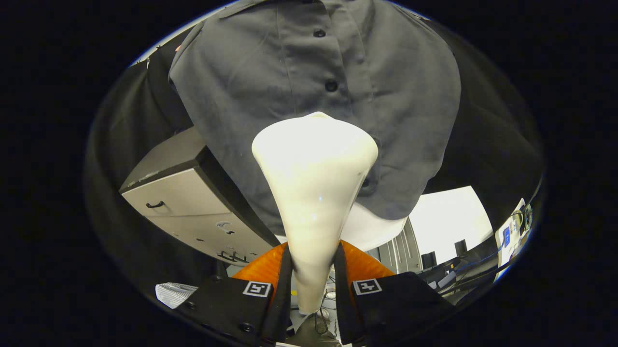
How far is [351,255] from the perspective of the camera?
0.10m

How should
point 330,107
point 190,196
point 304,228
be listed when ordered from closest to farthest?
point 304,228 → point 330,107 → point 190,196

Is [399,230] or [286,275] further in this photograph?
[399,230]

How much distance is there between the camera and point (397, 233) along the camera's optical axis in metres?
0.33

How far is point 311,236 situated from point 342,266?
35mm

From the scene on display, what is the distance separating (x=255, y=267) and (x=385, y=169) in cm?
24.9

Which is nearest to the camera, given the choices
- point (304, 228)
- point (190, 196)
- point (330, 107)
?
point (304, 228)

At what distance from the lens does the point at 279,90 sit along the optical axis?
0.17 meters

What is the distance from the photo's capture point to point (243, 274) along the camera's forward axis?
71 millimetres

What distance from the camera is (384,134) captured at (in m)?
0.21

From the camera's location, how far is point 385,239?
32.8 centimetres

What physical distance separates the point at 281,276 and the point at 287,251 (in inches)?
1.43

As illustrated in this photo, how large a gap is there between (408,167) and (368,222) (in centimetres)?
15.7

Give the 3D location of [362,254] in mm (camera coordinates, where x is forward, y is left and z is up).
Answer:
(102, -39, -71)

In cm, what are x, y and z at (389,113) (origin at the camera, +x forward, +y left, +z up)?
(18.8, -11.1, 10.3)

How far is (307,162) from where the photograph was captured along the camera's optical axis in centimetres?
11.0

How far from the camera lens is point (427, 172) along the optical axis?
23.7 cm

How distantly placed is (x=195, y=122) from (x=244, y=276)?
0.786ft

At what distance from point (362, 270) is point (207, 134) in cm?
26.6

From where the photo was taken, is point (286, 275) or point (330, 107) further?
point (330, 107)

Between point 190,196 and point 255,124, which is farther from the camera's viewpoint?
point 190,196

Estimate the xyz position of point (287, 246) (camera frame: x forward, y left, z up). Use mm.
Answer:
(123, 23, -72)

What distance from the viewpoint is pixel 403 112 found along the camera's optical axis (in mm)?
185
